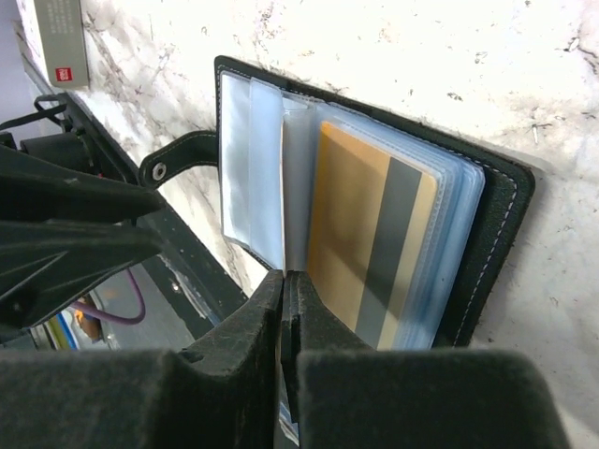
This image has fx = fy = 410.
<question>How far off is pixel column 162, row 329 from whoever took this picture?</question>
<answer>I'd say 18.5 in.</answer>
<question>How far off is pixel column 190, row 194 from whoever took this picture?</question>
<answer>I'd say 11.3 in.</answer>
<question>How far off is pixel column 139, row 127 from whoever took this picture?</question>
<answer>I'd say 12.6 in.</answer>
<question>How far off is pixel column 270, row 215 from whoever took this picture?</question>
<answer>I'd say 7.7 in.</answer>
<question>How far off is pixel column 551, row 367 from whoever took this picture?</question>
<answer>I'd say 4.7 in.</answer>
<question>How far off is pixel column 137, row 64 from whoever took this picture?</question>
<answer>I'd say 11.3 in.</answer>
